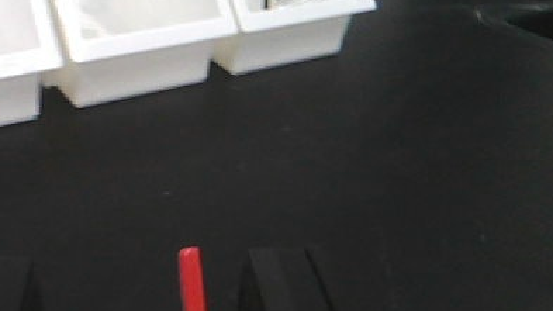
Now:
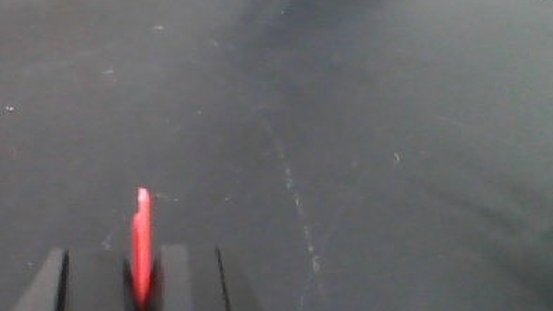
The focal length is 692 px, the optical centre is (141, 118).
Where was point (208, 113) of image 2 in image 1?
[321, 199]
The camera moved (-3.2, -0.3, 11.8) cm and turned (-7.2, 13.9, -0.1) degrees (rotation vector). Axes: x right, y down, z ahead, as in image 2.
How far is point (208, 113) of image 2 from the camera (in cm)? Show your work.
In image 1: (321, 199)
Lens distortion: small
With the camera's turn undone = (321, 199) rotated by (7.2, -13.9, 0.1) degrees = (148, 110)
Disparity in x = 148 − 208 = -60 px
Pixels from centre = 148 − 141 = 7 px
Depth = (focal length × move right − pixels from centre × move ahead) ÷ disparity = (692 × (-3.2) − 7 × 11.8) ÷ (-60) = (-2214.4 − 82.6) ÷ (-60) = -2297 ÷ (-60) = 38.3 cm
